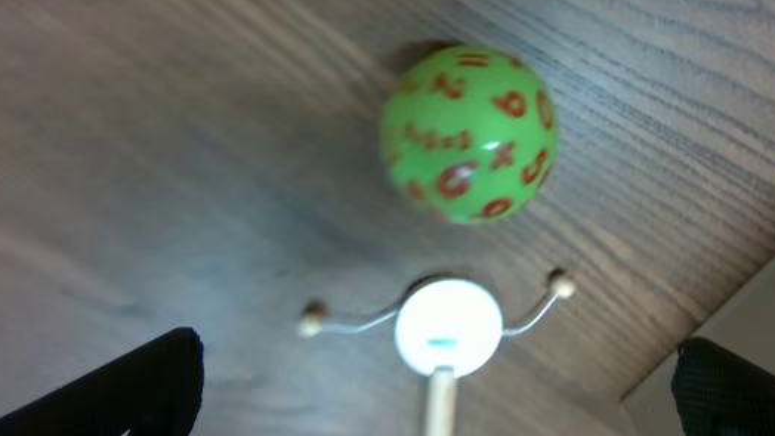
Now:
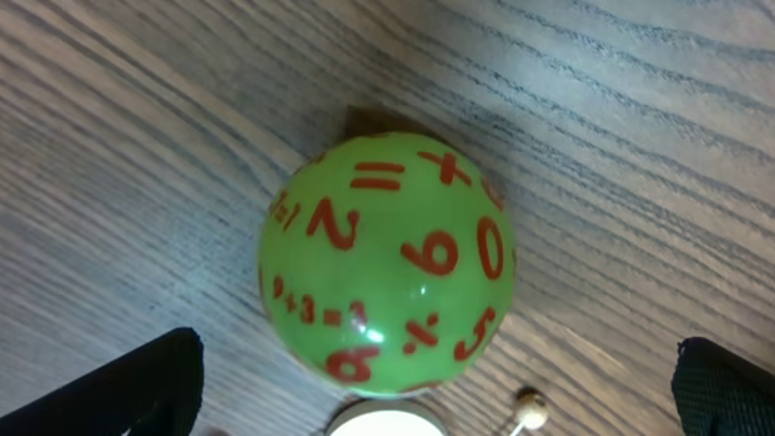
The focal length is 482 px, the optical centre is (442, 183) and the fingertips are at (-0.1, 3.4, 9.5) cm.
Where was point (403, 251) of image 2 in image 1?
[493, 100]
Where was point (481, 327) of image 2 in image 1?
[539, 160]
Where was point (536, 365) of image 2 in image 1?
[565, 251]
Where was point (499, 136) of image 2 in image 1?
[539, 65]
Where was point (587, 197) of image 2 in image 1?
[605, 113]
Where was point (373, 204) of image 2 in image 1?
[473, 73]
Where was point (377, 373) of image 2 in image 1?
[472, 187]
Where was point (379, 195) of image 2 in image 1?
[476, 69]
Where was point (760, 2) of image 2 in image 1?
out of view
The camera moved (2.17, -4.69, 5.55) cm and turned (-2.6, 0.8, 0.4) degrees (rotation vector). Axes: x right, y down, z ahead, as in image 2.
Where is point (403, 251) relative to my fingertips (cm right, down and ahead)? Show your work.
Match in image 1: (493, 100)
Lens distortion: small
Corrected for the turn = (493, 100) rotated by (2.6, -0.8, -0.4) degrees = (486, 77)
Disparity in y = 77 - 251 = -174 px
Pixels from centre = 77 - 183 = -106 px
Depth = (focal length · move down - pixels from centre · move ahead) / disparity = (482 · (-4.69) - (-106) · 5.55) / (-174) = (-2260.58 - (-588.3)) / (-174) = -1672.28 / (-174) = 9.6 cm
Right of the camera = (x - centre x) · depth / focal length = (403 - 442) · 9.6 / 482 = -0.8 cm
Down from the camera = (y - centre y) · depth / focal length = (251 - 183) · 9.6 / 482 = 1.4 cm
From the fingertips = (right, down, depth) - fingertips = (-0.8, 1.4, 9.6) - (-0.1, 3.4, 9.5) = (-0.7, -2.0, 0.1) cm
Between the fingers? maybe
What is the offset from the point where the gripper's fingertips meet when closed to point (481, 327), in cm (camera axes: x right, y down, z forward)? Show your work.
Match in image 1: (539, 160)
Lens distortion: small
Corrected for the turn = (539, 160) rotated by (2.6, -0.8, -0.4) degrees = (532, 137)
Disparity in y = 137 - 327 = -190 px
Pixels from centre = 137 - 183 = -46 px
Depth = (focal length · move down - pixels from centre · move ahead) / disparity = (482 · (-4.69) - (-46) · 5.55) / (-190) = (-2260.58 - (-255.3)) / (-190) = -2005.28 / (-190) = 10.6 cm
Right of the camera = (x - centre x) · depth / focal length = (481 - 442) · 10.6 / 482 = 0.9 cm
Down from the camera = (y - centre y) · depth / focal length = (327 - 183) · 10.6 / 482 = 3.2 cm
From the fingertips = (right, down, depth) - fingertips = (0.9, 3.2, 10.6) - (-0.1, 3.4, 9.5) = (1.0, -0.2, 1.1) cm
Between the fingers? maybe
